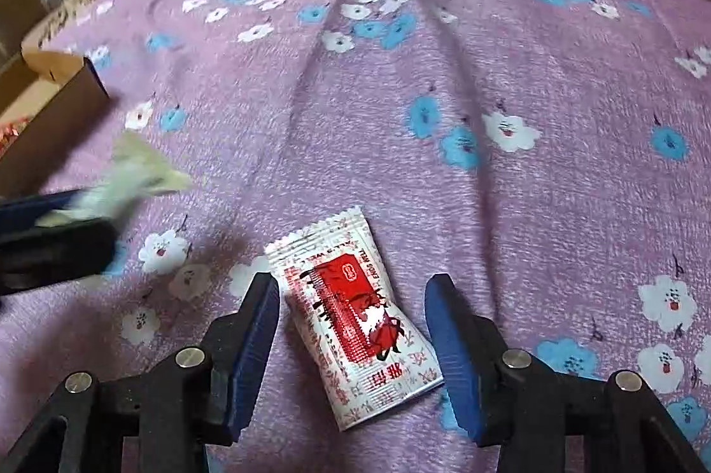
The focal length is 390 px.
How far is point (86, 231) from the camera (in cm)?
10.1
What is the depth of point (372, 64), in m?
0.205
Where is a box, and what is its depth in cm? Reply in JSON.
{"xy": [42, 93], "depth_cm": 29.0}
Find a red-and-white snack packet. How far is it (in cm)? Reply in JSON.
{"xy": [374, 360], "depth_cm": 11.2}
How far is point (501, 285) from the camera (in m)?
0.122
